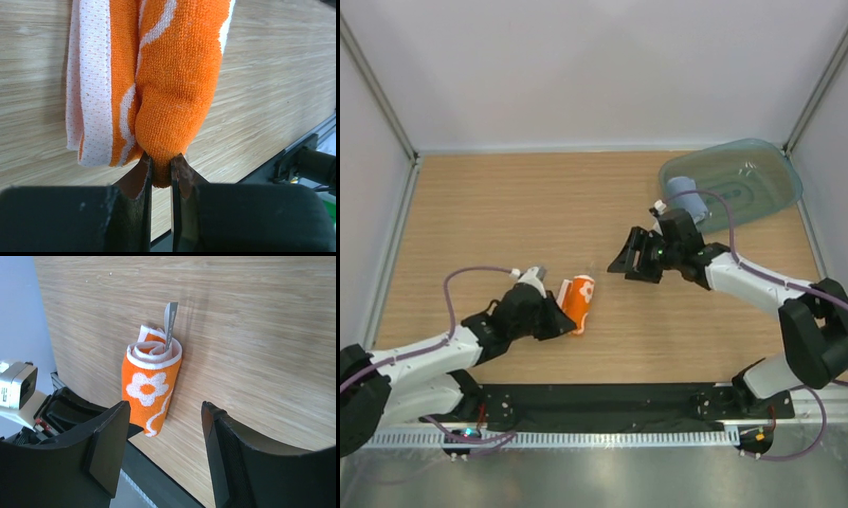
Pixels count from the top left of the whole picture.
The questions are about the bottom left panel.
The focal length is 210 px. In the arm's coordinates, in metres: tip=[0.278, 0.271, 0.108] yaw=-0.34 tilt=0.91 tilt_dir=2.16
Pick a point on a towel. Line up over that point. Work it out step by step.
Towel: pixel (150, 387)
Going straight down, the gripper lands at: (232, 376)
Offset right in the image ≈ -0.073 m
Offset up in the image ≈ -0.021 m
Image right, in the arm's axes = (cos(yaw), sin(yaw)) = (cos(-0.34), sin(-0.34)) = (0.943, -0.333)
Image up, in the arm's axes = (-sin(yaw), cos(yaw)) = (0.333, 0.943)
Move = offset right * image right + offset up * image up = -0.073 * (0.943, -0.333) + (-0.021) * (0.333, 0.943) = (-0.076, 0.005) m
New position = tip + move = (0.278, 0.271) + (-0.076, 0.005) = (0.202, 0.276) m
Length of the move = sqrt((-0.076)^2 + 0.005^2) = 0.076 m
Already lined up (within 0.02 m)? 0.076 >= 0.02, so no
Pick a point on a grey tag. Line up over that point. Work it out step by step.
Grey tag: pixel (170, 321)
Going straight down, the gripper lands at: (232, 376)
Offset right in the image ≈ -0.059 m
Offset up in the image ≈ 0.051 m
Image right, in the arm's axes = (cos(yaw), sin(yaw)) = (cos(-0.34), sin(-0.34)) = (0.943, -0.333)
Image up, in the arm's axes = (-sin(yaw), cos(yaw)) = (0.333, 0.943)
Move = offset right * image right + offset up * image up = -0.059 * (0.943, -0.333) + 0.051 * (0.333, 0.943) = (-0.039, 0.068) m
New position = tip + move = (0.278, 0.271) + (-0.039, 0.068) = (0.239, 0.339) m
Length of the move = sqrt((-0.039)^2 + 0.068^2) = 0.078 m
Already lined up (within 0.02 m)? 0.078 >= 0.02, so no
